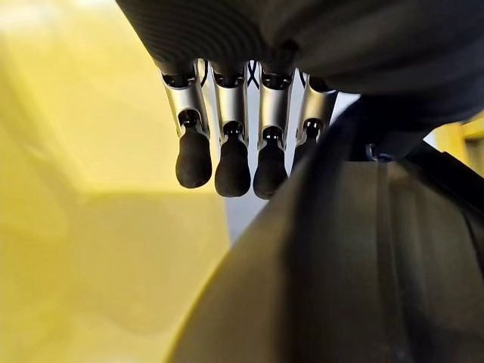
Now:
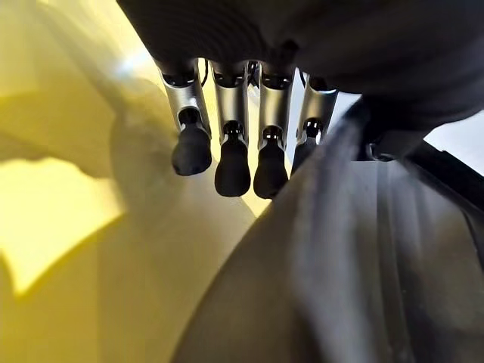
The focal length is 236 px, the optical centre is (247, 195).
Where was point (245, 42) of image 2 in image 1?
on the gripper
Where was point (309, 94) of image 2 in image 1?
on the gripper
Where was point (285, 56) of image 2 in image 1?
on the gripper
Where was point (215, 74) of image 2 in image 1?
on the gripper
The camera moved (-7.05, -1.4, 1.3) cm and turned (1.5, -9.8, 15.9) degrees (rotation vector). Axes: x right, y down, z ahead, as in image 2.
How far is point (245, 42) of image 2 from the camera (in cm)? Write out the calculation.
Match in image 1: it moves with the camera, so can't triangulate
Depth ≈ 6.8 cm
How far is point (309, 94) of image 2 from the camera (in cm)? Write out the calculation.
Match in image 1: it moves with the camera, so can't triangulate
Depth ≈ 10.6 cm
